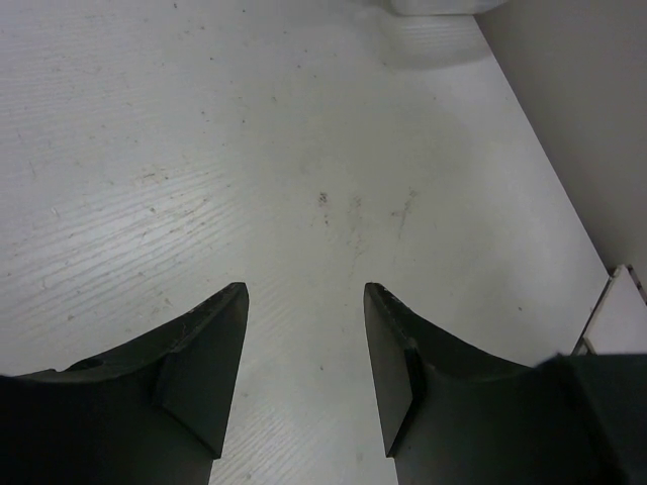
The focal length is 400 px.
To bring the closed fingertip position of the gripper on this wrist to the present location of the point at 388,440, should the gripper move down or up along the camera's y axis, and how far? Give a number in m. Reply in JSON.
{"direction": "down", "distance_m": 0.035}

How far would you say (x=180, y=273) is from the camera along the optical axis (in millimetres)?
214

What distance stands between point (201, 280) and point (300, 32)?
0.22 metres

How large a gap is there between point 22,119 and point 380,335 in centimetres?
20.0

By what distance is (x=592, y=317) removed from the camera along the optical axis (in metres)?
0.47

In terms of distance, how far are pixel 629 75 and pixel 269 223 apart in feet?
1.62

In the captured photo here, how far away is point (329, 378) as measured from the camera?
0.816 ft

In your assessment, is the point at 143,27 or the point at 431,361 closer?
the point at 431,361

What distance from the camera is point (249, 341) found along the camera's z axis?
22.6 cm

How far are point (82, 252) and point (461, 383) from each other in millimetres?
193

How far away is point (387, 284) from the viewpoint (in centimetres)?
29.8

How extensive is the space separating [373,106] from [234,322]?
268 mm

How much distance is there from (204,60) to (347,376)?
228 millimetres

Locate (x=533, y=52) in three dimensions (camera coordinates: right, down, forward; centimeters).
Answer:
(28.9, -26.1, 51.9)

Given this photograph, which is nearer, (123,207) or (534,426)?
(534,426)

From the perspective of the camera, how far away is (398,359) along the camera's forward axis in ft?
0.29

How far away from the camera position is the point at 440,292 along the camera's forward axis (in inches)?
12.96

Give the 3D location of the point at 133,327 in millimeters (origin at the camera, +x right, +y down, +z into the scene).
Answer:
(-90, 40, 194)

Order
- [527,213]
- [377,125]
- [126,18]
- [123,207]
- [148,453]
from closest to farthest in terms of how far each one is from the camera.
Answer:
1. [148,453]
2. [123,207]
3. [126,18]
4. [377,125]
5. [527,213]

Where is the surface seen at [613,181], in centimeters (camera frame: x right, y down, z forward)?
(39.8, -9.0, 52.2)

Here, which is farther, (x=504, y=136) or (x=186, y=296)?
(x=504, y=136)

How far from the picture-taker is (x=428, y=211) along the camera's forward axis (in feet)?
1.14

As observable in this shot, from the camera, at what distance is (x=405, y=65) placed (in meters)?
0.39

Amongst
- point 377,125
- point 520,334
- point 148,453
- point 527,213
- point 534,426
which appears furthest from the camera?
point 527,213

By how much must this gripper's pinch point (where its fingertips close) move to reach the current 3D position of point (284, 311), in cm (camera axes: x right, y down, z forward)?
(-1.5, 2.3, 9.4)

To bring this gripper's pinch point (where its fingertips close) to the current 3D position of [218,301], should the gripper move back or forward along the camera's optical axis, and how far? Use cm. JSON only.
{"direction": "back", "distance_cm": 2.9}

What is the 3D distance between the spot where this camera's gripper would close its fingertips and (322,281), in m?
0.12
